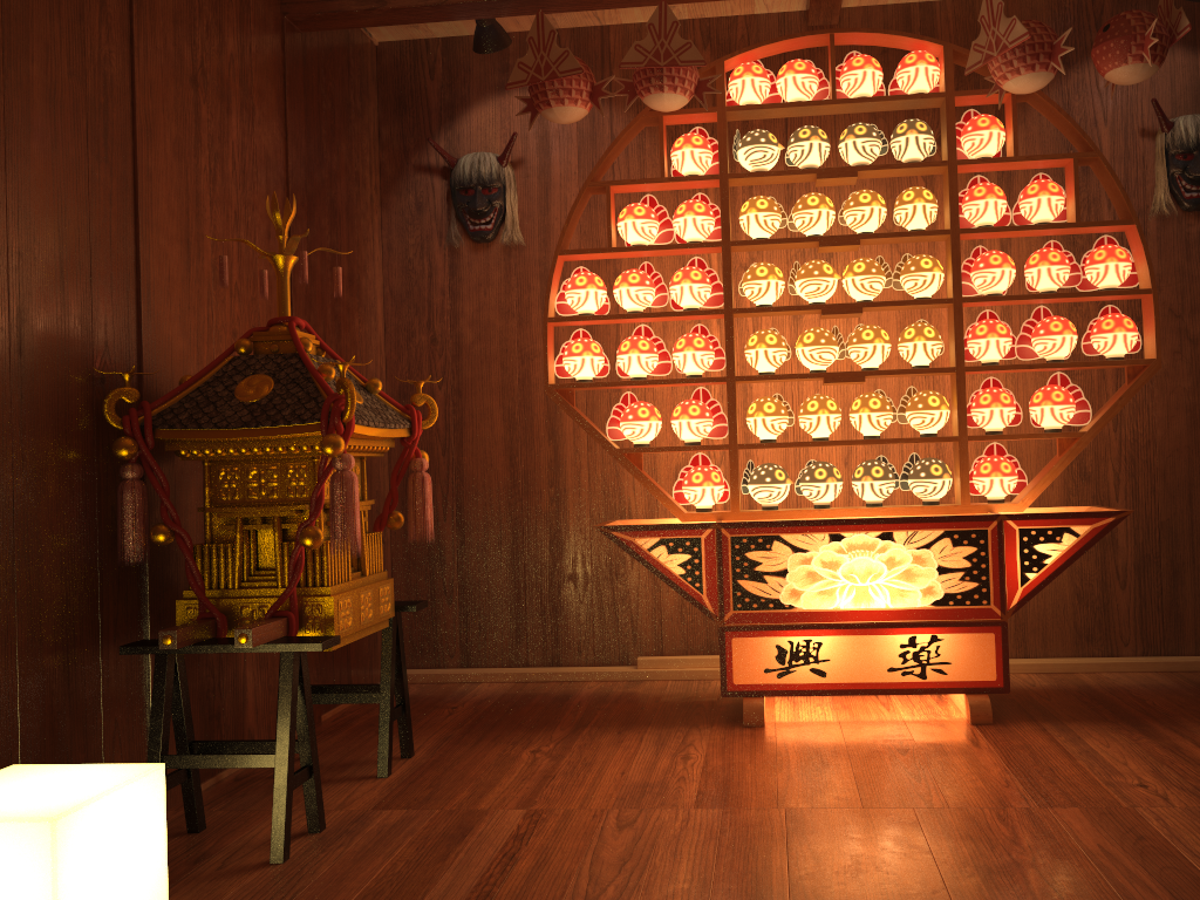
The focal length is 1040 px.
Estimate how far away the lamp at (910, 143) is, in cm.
336.4
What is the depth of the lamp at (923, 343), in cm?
335.4
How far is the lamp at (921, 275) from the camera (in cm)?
335.8
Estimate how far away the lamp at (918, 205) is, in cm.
335.9
